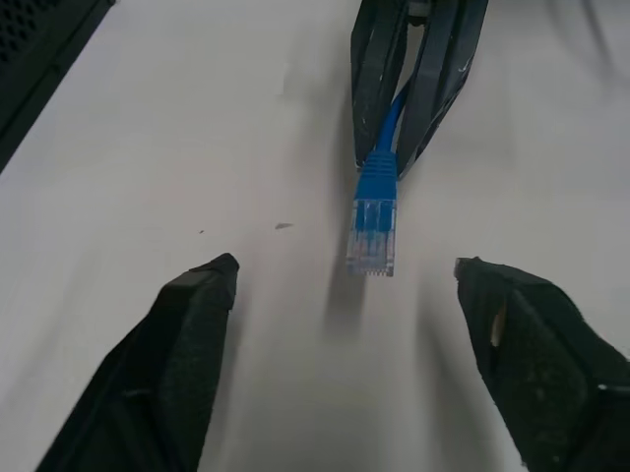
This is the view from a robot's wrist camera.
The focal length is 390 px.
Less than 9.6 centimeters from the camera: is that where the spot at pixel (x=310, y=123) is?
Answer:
No
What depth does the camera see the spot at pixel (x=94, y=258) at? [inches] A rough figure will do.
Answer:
About 6 inches
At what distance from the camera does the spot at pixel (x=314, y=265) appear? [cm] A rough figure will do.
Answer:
About 14 centimeters
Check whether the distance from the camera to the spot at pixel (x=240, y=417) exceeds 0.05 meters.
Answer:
Yes
